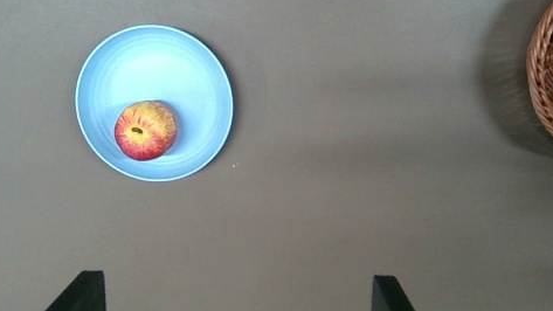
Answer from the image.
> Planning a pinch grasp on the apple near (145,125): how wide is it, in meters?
roughly 0.073 meters
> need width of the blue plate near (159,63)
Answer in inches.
roughly 7.9 inches
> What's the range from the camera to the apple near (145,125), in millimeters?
roughly 538 millimeters
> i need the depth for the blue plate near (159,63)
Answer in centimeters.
roughly 58.1 centimeters
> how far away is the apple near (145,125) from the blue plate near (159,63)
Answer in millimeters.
roughly 91 millimeters
